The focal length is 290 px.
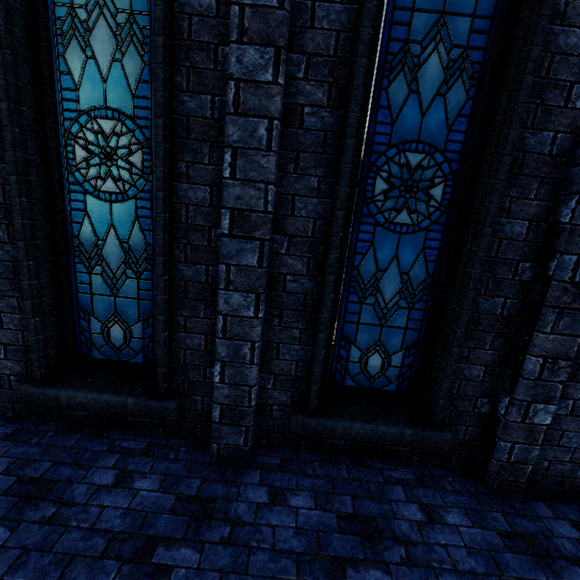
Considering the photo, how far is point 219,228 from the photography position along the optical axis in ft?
9.23

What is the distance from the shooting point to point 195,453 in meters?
3.20

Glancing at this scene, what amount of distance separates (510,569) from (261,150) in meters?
4.04

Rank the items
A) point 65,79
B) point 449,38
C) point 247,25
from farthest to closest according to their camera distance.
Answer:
point 65,79, point 449,38, point 247,25

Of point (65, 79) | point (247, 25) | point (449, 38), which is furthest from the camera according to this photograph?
point (65, 79)

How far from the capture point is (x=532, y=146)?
2.55m

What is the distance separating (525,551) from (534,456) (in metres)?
0.87

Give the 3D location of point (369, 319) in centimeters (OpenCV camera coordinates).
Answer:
(89, 33, 324)

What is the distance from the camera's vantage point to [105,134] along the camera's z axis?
2.86 m

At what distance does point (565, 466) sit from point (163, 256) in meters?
4.74

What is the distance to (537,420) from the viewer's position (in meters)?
2.91

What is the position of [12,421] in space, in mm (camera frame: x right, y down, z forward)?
(-3220, 1528, 3361)

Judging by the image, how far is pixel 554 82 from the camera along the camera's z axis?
7.97 feet

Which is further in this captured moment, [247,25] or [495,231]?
[495,231]

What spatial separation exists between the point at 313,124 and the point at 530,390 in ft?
10.7

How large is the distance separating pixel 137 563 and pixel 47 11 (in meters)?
4.71

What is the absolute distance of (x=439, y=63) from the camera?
262 cm

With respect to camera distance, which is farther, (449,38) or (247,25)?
(449,38)

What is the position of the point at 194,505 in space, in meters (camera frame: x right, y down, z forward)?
(-0.87, 1.97, 2.65)

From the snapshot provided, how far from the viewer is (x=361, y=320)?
10.7ft

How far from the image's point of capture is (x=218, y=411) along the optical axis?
3.00 meters

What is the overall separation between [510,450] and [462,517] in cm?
84
